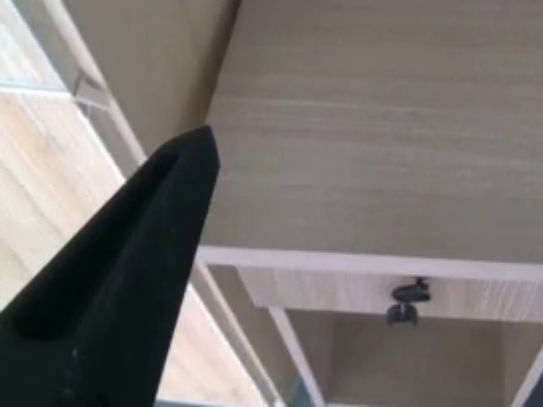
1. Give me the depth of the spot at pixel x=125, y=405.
0.100 m
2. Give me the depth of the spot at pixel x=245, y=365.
0.844 m
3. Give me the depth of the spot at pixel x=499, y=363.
0.961 m
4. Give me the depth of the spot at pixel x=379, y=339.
1.010 m
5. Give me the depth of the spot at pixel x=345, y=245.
0.452 m
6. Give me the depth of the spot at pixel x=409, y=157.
0.483 m
